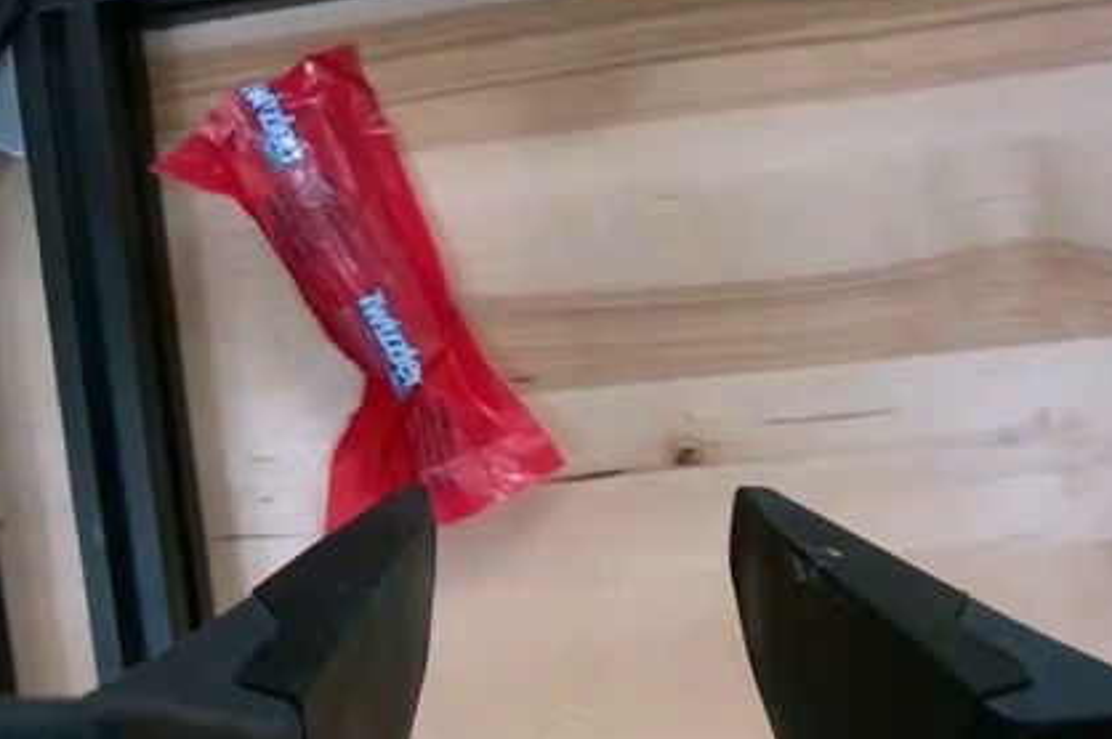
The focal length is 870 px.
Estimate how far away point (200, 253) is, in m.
0.202
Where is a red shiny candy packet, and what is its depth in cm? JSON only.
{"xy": [291, 150], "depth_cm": 18.1}
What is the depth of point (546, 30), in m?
0.190
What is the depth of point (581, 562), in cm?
19.7
